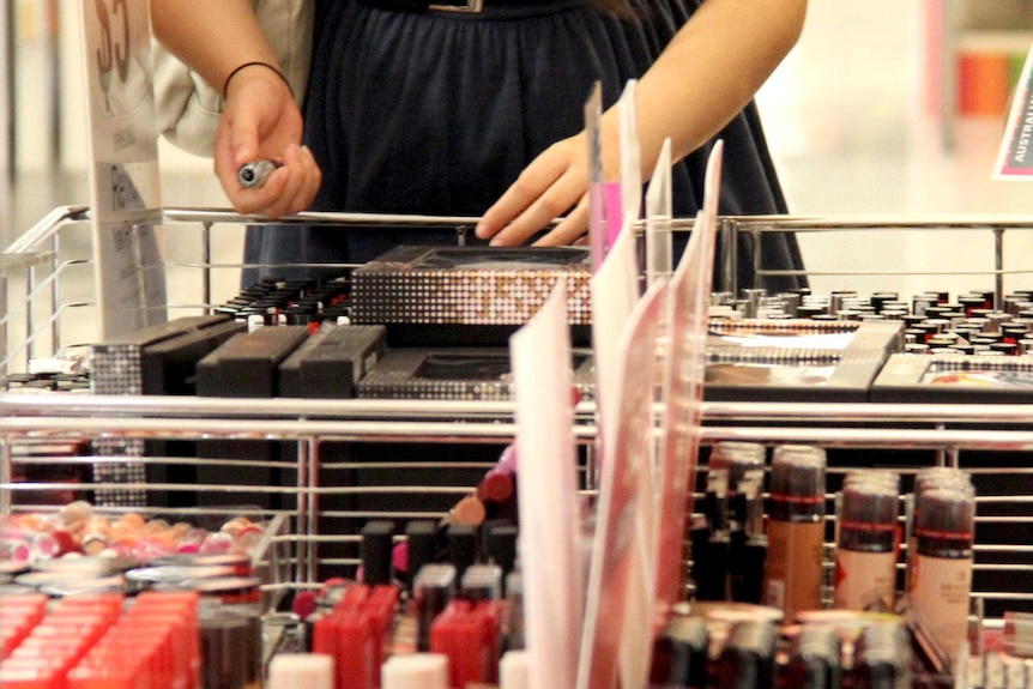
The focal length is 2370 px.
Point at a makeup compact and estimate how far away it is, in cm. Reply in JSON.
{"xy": [469, 292], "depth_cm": 173.2}
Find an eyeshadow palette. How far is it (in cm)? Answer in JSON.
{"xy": [454, 374], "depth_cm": 161.3}
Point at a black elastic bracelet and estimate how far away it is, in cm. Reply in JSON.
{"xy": [255, 65], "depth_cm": 216.2}
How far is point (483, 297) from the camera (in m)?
1.73
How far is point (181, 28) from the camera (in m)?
2.21
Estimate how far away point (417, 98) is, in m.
2.34
